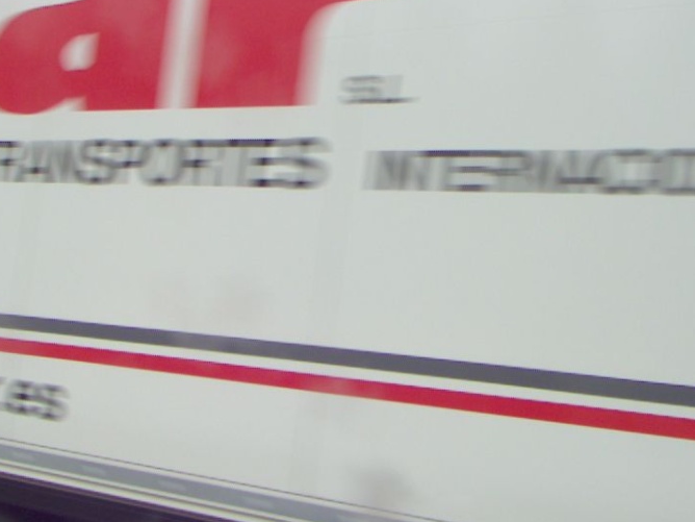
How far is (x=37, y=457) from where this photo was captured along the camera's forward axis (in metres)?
3.39

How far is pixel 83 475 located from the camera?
3284 mm

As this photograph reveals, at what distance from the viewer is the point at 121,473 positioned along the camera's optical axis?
127 inches

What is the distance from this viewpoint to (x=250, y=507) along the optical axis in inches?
119

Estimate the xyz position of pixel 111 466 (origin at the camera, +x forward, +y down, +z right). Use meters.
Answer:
(3.29, 0.65, -0.78)

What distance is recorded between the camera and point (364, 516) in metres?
2.86

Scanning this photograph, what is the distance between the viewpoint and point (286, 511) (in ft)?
9.70

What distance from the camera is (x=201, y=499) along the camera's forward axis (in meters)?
3.05

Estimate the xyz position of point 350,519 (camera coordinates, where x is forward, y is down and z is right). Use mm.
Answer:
(2868, 707, 7)

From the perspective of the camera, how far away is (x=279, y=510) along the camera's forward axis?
2.97 metres

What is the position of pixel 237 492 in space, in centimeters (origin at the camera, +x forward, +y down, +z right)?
(305, 68, -34)

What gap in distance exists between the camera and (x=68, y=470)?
3319 millimetres
